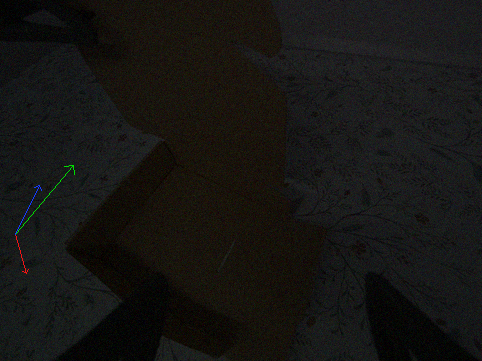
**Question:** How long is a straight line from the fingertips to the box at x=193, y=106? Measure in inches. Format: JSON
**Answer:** {"answer_in": 6.1}

